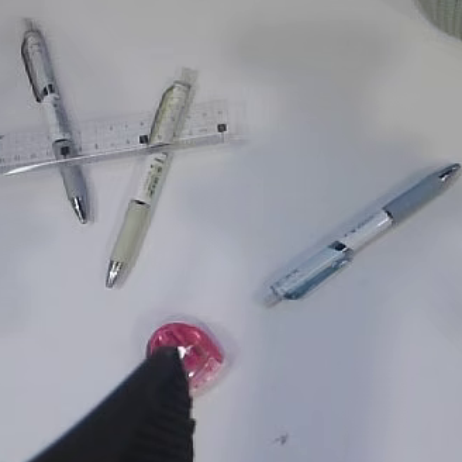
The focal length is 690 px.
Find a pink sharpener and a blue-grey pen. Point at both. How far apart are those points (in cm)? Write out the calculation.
Pink sharpener: pixel (200, 354), depth ≈ 39.9 cm
Blue-grey pen: pixel (335, 255), depth ≈ 41.4 cm
Difference across the image ≈ 9.6 cm
Depth difference = 41.4 - 39.9 = 1.5 cm
Straight-line distance = √(difference across the image² + depth difference²) = √(9.6² + 1.5²) = 9.7 cm
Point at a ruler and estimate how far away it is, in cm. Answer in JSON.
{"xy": [113, 138], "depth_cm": 44.4}
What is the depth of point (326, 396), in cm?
40.4
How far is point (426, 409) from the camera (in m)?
0.399
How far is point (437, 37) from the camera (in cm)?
45.6
